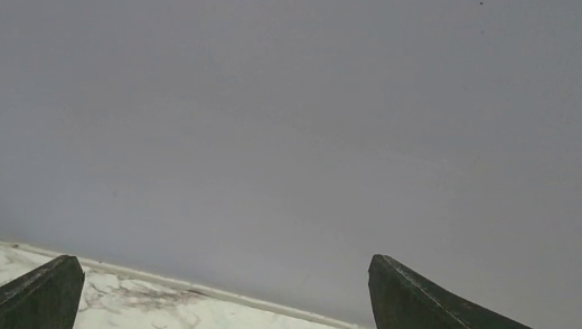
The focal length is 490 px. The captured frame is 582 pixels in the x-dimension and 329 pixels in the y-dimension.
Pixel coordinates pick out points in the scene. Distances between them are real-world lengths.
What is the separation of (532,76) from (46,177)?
626 millimetres

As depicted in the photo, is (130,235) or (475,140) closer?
(475,140)

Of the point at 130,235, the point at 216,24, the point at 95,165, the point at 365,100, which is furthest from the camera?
the point at 130,235

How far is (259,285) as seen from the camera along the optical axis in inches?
29.26

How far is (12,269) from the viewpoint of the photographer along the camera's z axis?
2.106 ft

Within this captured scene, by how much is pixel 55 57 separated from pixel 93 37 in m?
0.057

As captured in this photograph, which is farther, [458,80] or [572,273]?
[572,273]

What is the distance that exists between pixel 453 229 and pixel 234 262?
12.48 inches

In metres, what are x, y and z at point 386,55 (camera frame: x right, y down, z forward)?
(0.105, -0.121, 0.565)

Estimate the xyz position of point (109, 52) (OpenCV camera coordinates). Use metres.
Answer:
(-0.215, -0.132, 0.564)

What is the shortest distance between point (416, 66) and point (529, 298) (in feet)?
1.387

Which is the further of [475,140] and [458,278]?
[458,278]

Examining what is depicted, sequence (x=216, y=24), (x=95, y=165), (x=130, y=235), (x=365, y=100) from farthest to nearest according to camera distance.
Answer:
1. (x=130, y=235)
2. (x=95, y=165)
3. (x=365, y=100)
4. (x=216, y=24)

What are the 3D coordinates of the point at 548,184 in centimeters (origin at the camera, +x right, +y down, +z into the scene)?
(32.8, 2.7, 64.8)

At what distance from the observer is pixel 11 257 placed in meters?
0.661

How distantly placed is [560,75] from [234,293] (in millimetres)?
519

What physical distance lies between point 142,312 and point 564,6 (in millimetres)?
624

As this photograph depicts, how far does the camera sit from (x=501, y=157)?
0.629m

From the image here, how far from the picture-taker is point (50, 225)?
0.690m

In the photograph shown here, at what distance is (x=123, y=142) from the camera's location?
2.042 ft

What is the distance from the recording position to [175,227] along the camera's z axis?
690mm

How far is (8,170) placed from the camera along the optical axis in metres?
0.643

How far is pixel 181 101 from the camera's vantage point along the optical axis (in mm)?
594
